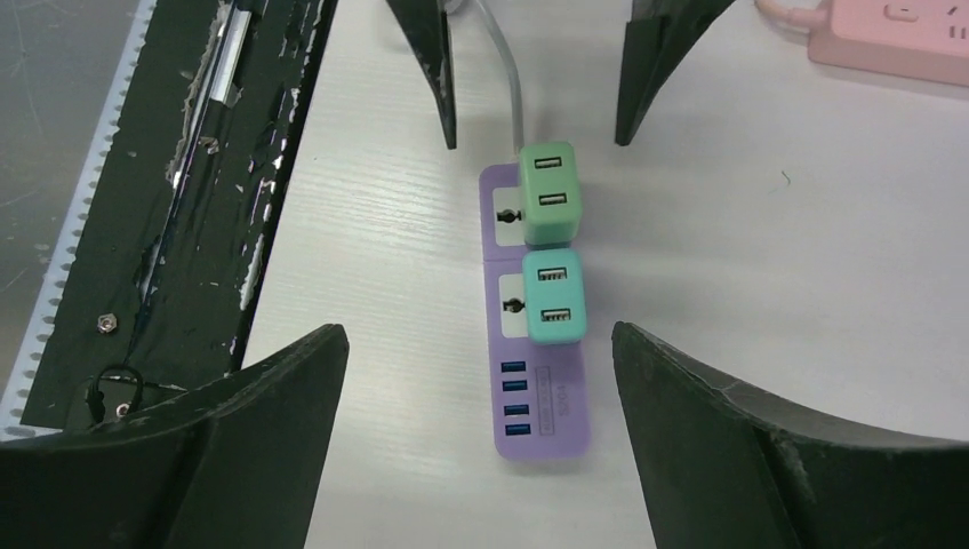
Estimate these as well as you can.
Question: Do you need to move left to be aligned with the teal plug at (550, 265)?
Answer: no

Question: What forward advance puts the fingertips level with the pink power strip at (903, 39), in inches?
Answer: approx. 8.3 in

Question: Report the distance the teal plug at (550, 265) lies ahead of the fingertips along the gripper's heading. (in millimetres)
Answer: approx. 58 mm

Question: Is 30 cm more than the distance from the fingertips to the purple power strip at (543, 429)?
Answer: yes

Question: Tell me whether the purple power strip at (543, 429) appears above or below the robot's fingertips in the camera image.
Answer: below

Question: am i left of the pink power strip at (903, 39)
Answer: yes

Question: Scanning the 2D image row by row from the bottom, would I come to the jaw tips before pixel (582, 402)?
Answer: no

